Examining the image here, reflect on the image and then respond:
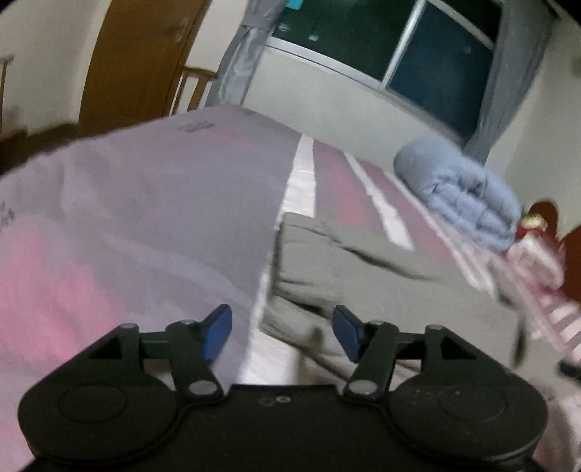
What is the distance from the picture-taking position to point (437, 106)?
1480 millimetres

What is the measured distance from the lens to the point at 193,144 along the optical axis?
47.1 cm

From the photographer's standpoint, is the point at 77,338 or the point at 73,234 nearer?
the point at 77,338

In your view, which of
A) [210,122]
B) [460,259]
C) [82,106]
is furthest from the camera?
[82,106]

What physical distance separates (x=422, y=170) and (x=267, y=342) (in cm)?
94.7

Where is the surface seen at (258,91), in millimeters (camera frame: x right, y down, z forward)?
(-168, -945, 1459)

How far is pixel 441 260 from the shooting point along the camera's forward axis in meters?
0.49

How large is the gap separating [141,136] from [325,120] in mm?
1367

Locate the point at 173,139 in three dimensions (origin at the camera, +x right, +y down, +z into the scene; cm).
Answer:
(-21.2, -20.0, 45.3)

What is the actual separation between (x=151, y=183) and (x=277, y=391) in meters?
0.32

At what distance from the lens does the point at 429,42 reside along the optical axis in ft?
4.10

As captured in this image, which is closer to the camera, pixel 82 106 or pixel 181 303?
pixel 181 303

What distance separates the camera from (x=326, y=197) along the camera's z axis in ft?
1.69

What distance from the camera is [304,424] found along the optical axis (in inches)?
1.89

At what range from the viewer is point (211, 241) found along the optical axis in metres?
0.27

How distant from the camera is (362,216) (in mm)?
508

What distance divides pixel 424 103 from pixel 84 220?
1955 millimetres

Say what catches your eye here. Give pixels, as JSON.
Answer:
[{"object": "pants", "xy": [349, 276]}]
